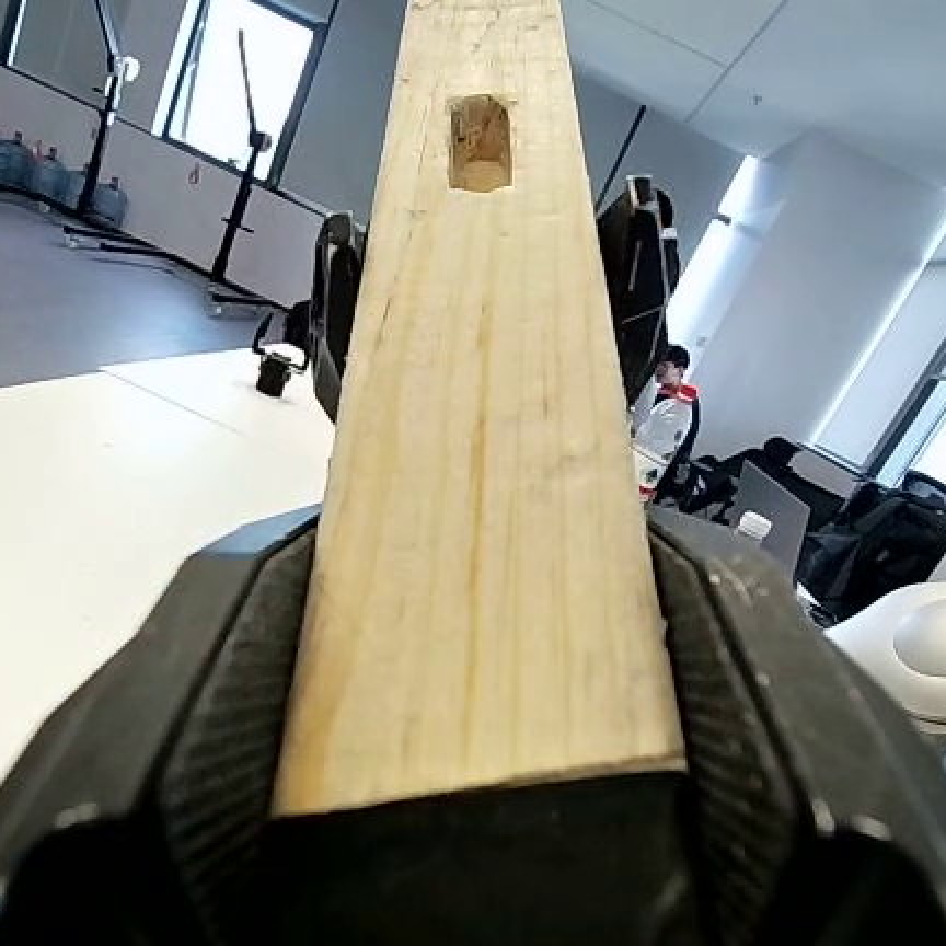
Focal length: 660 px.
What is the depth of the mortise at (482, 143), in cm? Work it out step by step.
Physical span ~ 1.3 cm
Opposite edges: (450, 143), (511, 143)
Span in the image = 511 - 450 = 61 px
Depth = focal length * physical span / span in the image = 660 * 1.3 / 61 = 14.1 cm
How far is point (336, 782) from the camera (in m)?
0.067
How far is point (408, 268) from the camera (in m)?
0.113
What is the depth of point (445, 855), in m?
0.064
